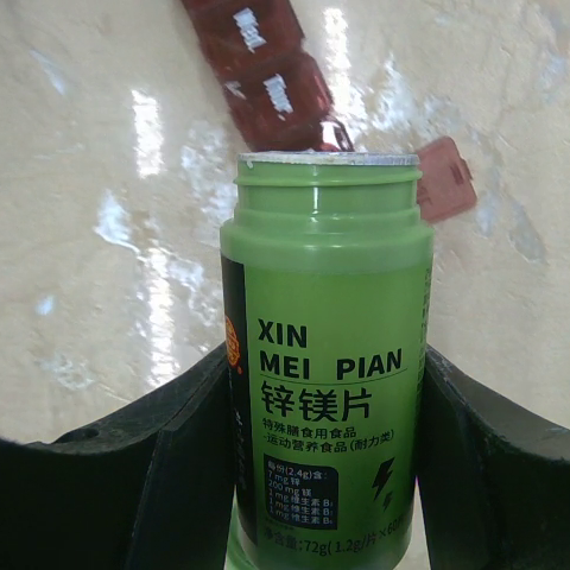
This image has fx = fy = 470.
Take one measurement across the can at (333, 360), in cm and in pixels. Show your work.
True size ≈ 4.4 cm
Opposite edges: (228, 360), (423, 360)
Size in the image = 423 − 228 = 195 px
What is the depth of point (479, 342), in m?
0.221
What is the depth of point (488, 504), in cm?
7.1
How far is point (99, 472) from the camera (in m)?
0.053
